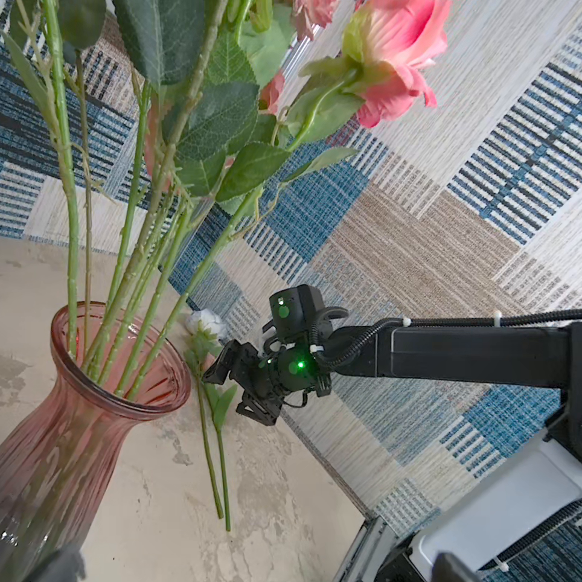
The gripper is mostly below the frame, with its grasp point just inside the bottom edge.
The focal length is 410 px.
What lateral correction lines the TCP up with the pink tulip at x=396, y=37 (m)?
0.091 m to the right

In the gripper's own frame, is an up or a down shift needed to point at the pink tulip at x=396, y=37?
up

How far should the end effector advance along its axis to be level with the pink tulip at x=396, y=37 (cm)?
23.9 cm

